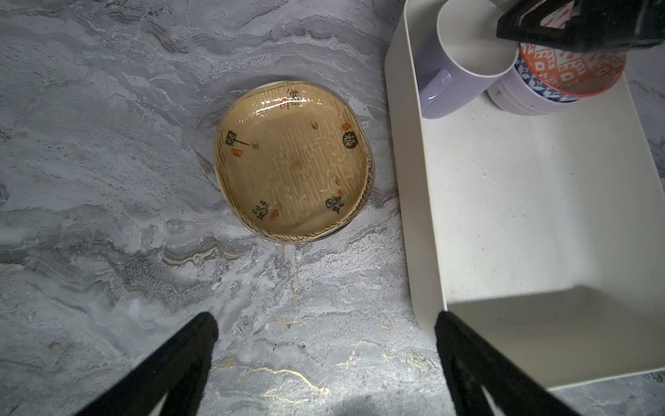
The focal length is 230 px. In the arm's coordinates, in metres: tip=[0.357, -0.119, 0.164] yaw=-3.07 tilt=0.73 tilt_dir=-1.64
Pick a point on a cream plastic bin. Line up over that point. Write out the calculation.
Cream plastic bin: at (532, 200)
Spot straight below the gripper: (306, 287)
Offset right in the picture ≈ 0.286 m
Offset up in the picture ≈ 0.092 m
Picture right, in the arm's axes = (cos(yaw), sin(yaw)) = (cos(-3.07), sin(-3.07)) = (-0.997, -0.072)
Picture up, in the arm's axes = (-sin(yaw), cos(yaw)) = (0.072, -0.997)
Move = offset right · picture right + offset up · picture up = 0.286 · (-0.997, -0.072) + 0.092 · (0.072, -0.997) = (-0.279, -0.112) m
Goal = tip + move = (0.357, -0.119) + (-0.279, -0.112) = (0.078, -0.231) m
Distance to move = √((-0.279)² + (-0.112)²) = 0.301 m
Lined up before moving (within 0.02 m)? 0.301 ≥ 0.02, so no
